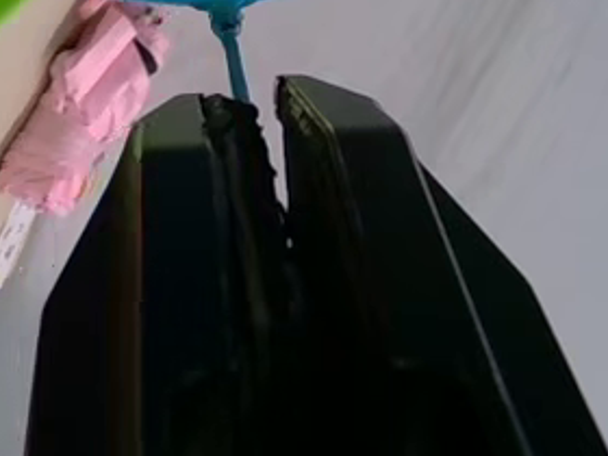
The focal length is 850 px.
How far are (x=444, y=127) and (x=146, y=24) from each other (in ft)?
0.788

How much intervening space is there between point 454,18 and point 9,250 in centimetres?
39.4

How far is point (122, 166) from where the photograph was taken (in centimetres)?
7.4

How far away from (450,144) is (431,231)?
2.006ft

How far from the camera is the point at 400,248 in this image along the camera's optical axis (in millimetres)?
67

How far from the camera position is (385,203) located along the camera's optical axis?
69 millimetres

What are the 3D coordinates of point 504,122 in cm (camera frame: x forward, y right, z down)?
(66.3, 14.8, -8.0)

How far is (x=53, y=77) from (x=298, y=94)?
0.489 m

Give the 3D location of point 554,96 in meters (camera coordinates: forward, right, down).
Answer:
(0.656, 0.183, -0.098)

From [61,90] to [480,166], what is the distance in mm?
321

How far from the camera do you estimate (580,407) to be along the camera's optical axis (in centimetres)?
6.9

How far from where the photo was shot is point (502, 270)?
69mm

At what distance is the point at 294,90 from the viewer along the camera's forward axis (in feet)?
0.280

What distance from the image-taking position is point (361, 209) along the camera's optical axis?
0.069 meters

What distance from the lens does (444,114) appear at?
2.181ft

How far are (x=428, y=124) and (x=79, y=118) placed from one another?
0.271m

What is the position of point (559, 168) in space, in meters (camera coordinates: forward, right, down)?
(0.667, 0.186, -0.046)

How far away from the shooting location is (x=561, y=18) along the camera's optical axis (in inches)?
25.37
